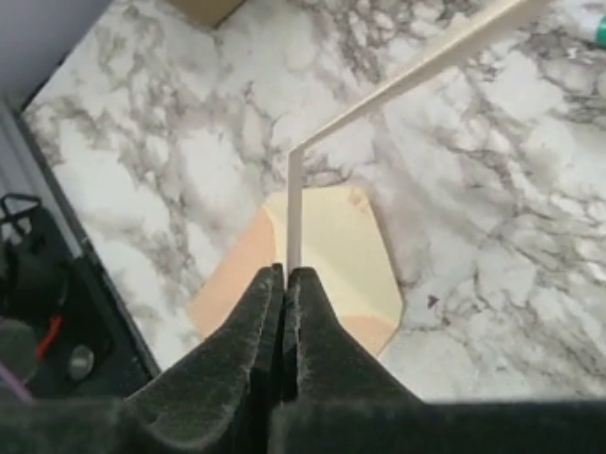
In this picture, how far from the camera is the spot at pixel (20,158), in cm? 77.7 cm, roughly.
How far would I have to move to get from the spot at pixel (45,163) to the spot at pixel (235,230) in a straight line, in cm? I'd say 29.1 cm.
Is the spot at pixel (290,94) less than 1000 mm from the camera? Yes.
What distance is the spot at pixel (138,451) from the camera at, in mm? Depth: 42 mm.
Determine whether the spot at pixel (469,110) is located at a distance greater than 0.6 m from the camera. No.
